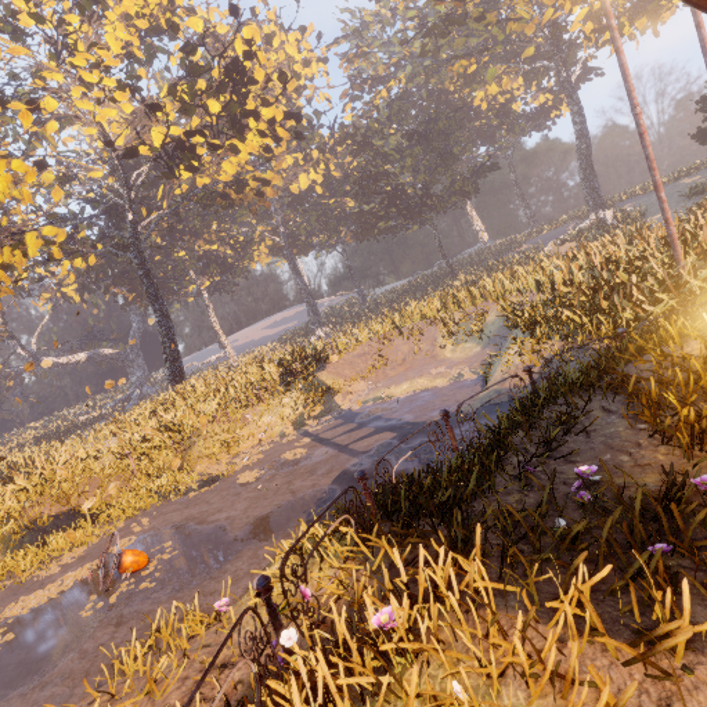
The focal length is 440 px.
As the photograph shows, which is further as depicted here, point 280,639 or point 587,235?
point 587,235

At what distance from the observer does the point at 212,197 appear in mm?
31054

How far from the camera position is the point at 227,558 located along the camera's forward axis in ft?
25.0

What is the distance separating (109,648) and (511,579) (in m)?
5.83

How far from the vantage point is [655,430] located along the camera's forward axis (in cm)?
502

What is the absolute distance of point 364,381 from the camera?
1902 cm

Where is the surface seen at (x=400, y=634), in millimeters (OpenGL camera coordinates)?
(330, -2021, -3208)

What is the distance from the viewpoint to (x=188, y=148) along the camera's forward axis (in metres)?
23.0

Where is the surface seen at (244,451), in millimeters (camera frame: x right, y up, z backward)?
(-3836, -3409, -15259)

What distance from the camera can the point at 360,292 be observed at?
5763 cm

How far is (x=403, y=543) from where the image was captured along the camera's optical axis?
453cm

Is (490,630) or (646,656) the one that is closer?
(646,656)

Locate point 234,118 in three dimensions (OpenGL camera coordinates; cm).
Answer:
(-649, 1274, -2369)

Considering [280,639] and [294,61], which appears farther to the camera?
[294,61]

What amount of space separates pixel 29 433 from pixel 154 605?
204 ft

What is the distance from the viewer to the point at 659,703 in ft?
7.42

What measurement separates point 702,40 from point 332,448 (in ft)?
43.1

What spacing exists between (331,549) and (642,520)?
3241mm

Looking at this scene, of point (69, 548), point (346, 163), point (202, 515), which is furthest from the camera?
point (346, 163)

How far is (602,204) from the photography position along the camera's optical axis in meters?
39.9

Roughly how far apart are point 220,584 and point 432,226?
42.4m

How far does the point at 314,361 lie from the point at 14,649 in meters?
13.1

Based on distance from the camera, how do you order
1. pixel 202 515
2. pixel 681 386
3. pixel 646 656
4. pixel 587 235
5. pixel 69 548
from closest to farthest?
pixel 646 656, pixel 681 386, pixel 202 515, pixel 69 548, pixel 587 235
